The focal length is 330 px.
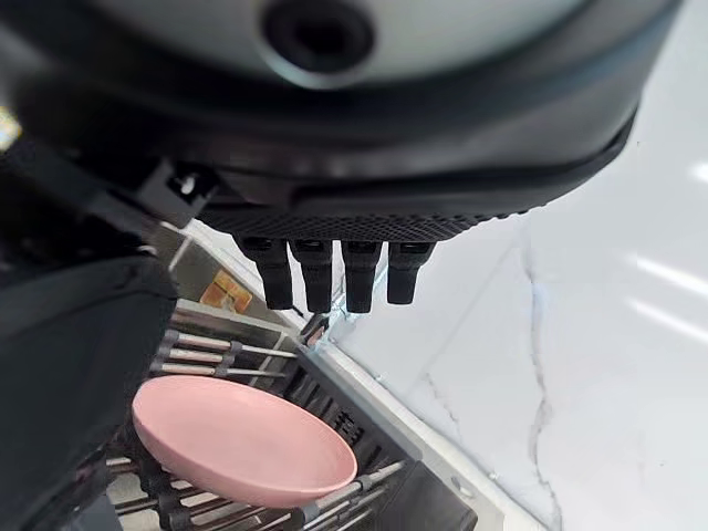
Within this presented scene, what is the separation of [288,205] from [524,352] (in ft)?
1.68

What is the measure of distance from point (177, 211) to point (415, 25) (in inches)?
1.94

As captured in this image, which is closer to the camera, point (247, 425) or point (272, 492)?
point (272, 492)

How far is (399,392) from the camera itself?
22.37 inches

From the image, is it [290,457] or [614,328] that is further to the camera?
[614,328]

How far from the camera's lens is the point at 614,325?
44.3 centimetres

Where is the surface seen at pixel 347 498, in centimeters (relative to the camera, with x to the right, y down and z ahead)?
(-0.4, 18.2, 27.8)

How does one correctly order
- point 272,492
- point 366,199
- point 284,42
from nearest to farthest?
point 284,42
point 366,199
point 272,492

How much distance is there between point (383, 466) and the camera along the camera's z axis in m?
0.39

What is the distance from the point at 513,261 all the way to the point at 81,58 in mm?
561

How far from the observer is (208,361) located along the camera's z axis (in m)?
0.37

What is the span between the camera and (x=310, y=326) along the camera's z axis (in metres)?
0.52

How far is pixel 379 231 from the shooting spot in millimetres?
89

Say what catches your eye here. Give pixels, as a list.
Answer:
- pink plate (238, 444)

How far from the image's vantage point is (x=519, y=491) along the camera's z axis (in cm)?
45.2

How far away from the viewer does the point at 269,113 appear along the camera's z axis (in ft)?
0.16

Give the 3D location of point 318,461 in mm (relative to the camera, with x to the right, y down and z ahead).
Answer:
(-31, 168, 306)

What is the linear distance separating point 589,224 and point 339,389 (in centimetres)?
42.5
